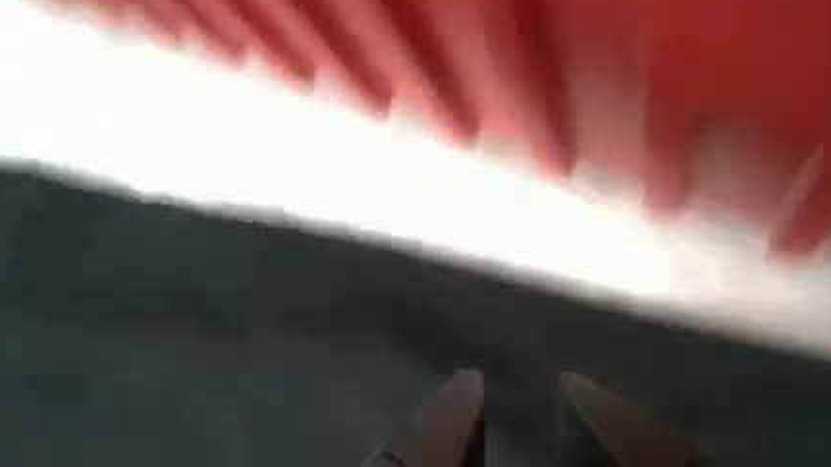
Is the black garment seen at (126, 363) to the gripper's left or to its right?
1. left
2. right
1
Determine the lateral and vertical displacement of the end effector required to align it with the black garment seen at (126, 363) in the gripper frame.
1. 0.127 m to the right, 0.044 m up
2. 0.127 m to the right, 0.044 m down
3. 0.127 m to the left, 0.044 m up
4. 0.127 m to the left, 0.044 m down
4
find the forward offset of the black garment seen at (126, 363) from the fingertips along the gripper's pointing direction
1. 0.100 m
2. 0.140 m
1
